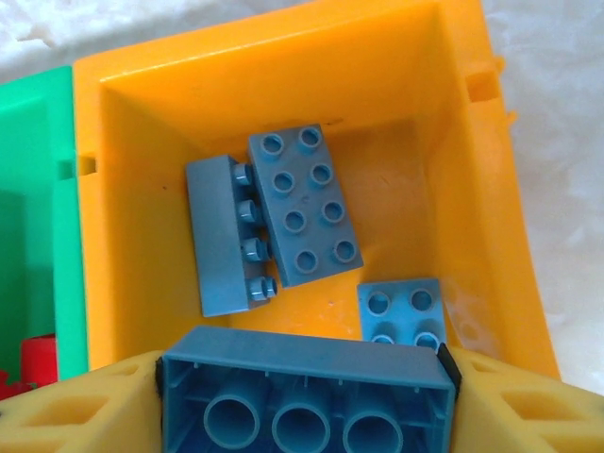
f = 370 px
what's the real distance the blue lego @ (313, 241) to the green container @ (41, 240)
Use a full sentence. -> In the real scene, the blue lego @ (313, 241) and the green container @ (41, 240) are separated by 0.162 metres, point to point.
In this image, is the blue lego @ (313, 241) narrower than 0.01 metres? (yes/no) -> No.
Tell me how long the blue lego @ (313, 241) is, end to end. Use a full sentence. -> Judging from the image, the blue lego @ (313, 241) is about 0.063 metres long.
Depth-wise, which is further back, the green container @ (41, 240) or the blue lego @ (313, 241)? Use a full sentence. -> Out of the green container @ (41, 240) and the blue lego @ (313, 241), the one further from the camera is the green container.
